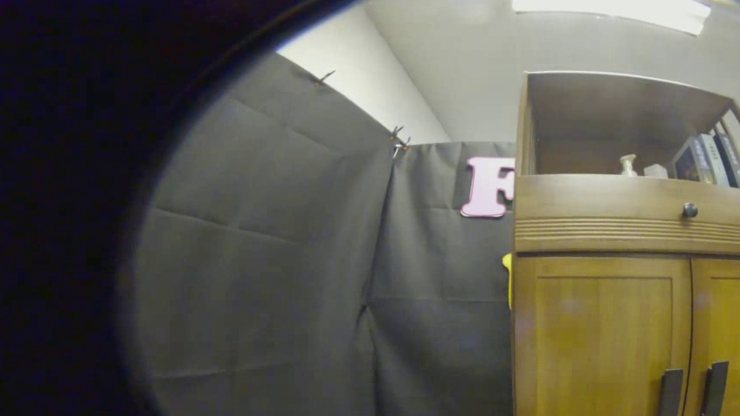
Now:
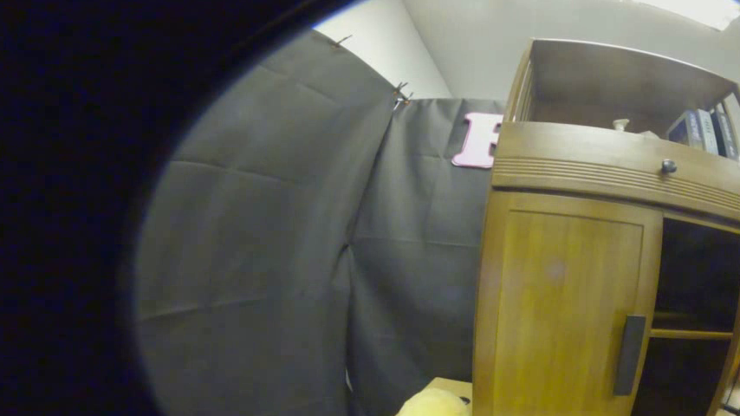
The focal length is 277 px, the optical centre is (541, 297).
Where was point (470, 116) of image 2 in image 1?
[472, 161]
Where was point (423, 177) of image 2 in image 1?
[434, 231]
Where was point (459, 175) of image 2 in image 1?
[470, 227]
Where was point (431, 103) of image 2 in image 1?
[431, 149]
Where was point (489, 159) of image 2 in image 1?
[498, 208]
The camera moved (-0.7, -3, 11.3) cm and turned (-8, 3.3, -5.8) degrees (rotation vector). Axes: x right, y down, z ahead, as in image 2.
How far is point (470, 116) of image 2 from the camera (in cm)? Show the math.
Same point in image 1: (472, 161)
Lens distortion: too large to triangulate
Depth ≈ 110.7 cm
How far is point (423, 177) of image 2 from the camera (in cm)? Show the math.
Same point in image 1: (434, 231)
Lens distortion: too large to triangulate
Depth ≈ 109.1 cm
